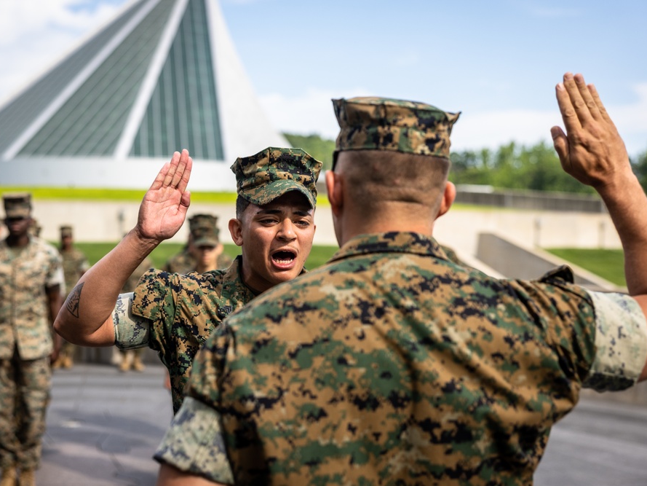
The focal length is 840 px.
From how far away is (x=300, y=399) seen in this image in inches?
70.8

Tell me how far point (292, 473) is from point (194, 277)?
5.45 ft

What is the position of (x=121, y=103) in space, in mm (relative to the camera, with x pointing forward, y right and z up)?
(40498, -9743, 6694)

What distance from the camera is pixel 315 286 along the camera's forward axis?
6.22 feet

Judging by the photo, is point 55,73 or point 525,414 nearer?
point 525,414

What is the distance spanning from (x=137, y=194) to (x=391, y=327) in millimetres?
25397

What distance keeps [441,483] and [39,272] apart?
6.17 metres

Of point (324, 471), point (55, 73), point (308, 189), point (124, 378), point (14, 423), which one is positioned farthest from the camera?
point (55, 73)

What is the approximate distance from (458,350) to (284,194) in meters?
1.64

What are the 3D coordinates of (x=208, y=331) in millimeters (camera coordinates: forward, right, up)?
(3126, -427, -329)

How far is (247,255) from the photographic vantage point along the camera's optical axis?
3.39 m

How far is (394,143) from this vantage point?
1943mm

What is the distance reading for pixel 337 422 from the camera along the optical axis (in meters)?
1.82

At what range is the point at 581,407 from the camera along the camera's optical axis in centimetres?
1088

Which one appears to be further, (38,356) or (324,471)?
(38,356)

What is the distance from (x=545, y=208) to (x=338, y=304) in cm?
3039

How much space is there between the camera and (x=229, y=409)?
176 centimetres

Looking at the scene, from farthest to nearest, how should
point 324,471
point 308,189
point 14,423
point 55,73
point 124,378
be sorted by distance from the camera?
point 55,73
point 124,378
point 14,423
point 308,189
point 324,471

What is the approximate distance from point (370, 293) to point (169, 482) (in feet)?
1.93

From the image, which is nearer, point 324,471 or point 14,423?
point 324,471

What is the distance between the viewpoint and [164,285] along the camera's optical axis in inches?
124

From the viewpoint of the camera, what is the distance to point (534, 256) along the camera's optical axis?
18.5 m

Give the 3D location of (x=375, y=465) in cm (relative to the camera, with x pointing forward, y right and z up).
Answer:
(186, 12, -49)
